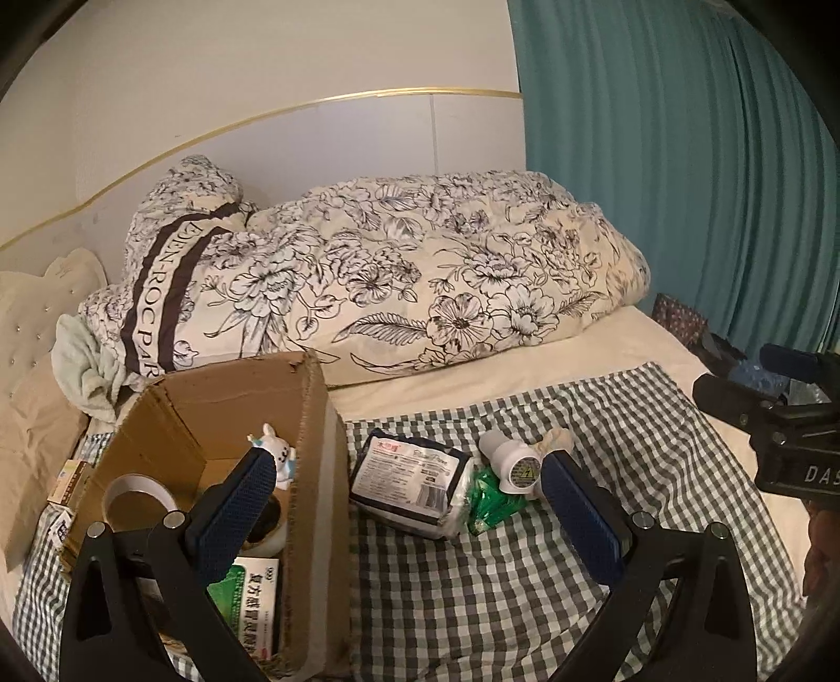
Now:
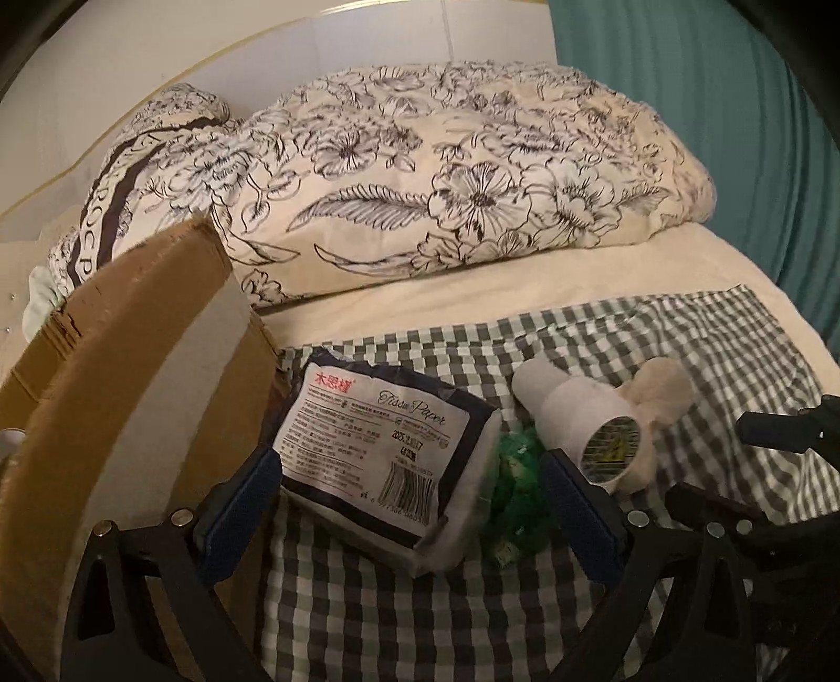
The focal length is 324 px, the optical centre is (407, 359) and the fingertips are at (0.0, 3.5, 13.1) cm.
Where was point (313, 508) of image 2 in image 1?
[378, 513]
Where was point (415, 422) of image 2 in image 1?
[432, 464]
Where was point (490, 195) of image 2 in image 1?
[466, 319]
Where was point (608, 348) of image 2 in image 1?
[537, 420]
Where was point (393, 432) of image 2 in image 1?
[421, 470]
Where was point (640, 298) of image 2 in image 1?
[563, 385]
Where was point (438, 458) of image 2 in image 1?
[445, 480]
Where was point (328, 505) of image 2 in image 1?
[387, 510]
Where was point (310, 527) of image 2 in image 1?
[373, 525]
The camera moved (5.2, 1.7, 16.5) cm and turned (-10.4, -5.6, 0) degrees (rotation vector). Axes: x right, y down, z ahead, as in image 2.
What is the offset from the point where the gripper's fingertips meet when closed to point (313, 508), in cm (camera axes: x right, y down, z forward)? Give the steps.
Match in image 1: (378, 513)
Lens distortion: large, but it mostly cancels out here
Without the rotation = (378, 513) rotated by (10.4, 5.6, 0) degrees = (411, 445)
Disparity in x = 411 - 313 = 98 px
Pixels from centre = 411 - 407 = 4 px
Depth = (focal length · move right - pixels from centre · move ahead) / disparity = (324 · 5.2 - 4 · 16.5) / 98 = (1684.8 - 66) / 98 = 1618.8 / 98 = 16.5 cm
Right of the camera ≈ -5.3 cm
Down from the camera ≈ 8.5 cm
Offset = (right, down, depth) - fingertips = (-5.3, 8.5, 16.5) - (0.0, 3.5, 13.1) = (-5.3, 5.0, 3.4) cm
Between the fingers? no
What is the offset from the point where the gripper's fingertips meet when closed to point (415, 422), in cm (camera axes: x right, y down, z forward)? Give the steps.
Match in image 1: (432, 464)
Lens distortion: small
Without the rotation = (432, 464) rotated by (10.4, 5.6, 0) degrees = (463, 403)
Disparity in x = 463 - 415 = 48 px
Pixels from centre = 463 - 407 = 56 px
Depth = (focal length · move right - pixels from centre · move ahead) / disparity = (324 · 5.2 - 56 · 16.5) / 48 = (1684.8 - 924) / 48 = 760.8 / 48 = 15.8 cm
Right of the camera = (x - centre x) · depth / focal length = (415 - 407) · 15.8 / 324 = 0.4 cm
Down from the camera = (y - centre y) · depth / focal length = (422 - 359) · 15.8 / 324 = 3.1 cm
Offset = (right, down, depth) - fingertips = (0.4, 3.1, 15.8) - (0.0, 3.5, 13.1) = (0.4, -0.4, 2.7) cm
Between the fingers? no
